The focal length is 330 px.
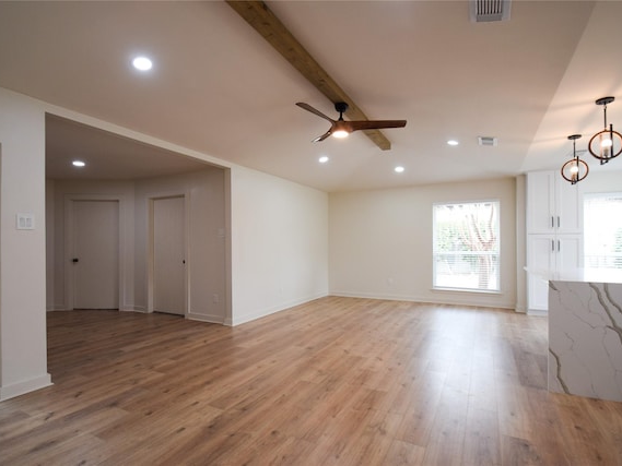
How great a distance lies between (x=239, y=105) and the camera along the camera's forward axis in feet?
11.5

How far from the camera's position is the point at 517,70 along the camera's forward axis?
275 centimetres

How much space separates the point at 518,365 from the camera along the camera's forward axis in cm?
340

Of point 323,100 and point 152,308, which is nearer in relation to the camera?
point 323,100

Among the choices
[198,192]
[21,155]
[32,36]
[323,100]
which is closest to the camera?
[32,36]

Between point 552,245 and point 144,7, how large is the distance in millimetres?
6462

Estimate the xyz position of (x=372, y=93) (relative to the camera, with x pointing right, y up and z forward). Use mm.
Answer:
(623, 1426, 3386)

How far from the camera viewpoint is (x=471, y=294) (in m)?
6.49

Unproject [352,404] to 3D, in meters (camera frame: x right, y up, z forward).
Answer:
(0.32, -1.33, 2.58)

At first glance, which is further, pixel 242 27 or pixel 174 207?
pixel 174 207

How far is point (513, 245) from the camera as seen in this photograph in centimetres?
616

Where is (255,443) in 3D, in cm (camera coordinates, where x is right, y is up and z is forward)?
(-35, -132, 208)

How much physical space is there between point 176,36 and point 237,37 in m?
0.44

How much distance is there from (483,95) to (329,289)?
18.0 feet

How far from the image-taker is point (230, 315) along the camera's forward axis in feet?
16.3

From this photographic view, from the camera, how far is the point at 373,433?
85.7 inches

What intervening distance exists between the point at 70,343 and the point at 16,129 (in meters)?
2.70

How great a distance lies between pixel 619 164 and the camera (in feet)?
17.4

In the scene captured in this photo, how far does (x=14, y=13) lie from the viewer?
6.70 feet

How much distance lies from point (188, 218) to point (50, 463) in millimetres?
4022

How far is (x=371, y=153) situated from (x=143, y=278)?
4708 mm

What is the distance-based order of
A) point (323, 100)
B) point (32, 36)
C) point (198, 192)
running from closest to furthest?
point (32, 36) < point (323, 100) < point (198, 192)

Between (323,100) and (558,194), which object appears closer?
(323,100)
